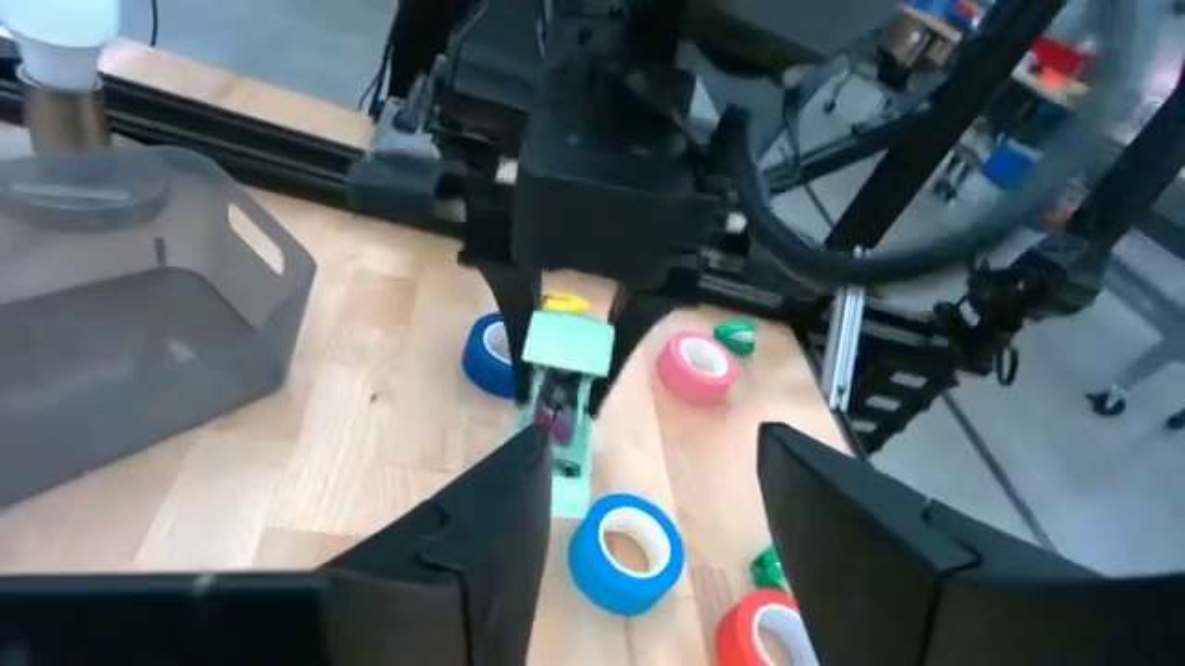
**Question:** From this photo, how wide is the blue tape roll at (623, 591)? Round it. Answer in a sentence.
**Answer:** The estimated width of the blue tape roll at (623, 591) is 2 inches.

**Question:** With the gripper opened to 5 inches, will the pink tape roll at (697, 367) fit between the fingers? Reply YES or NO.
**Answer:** YES

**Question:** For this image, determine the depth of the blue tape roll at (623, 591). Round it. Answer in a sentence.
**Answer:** The photo places the blue tape roll at (623, 591) at a depth of 12 inches.

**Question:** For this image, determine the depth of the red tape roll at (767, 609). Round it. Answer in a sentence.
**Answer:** The estimated depth of the red tape roll at (767, 609) from the camera is 13 inches.

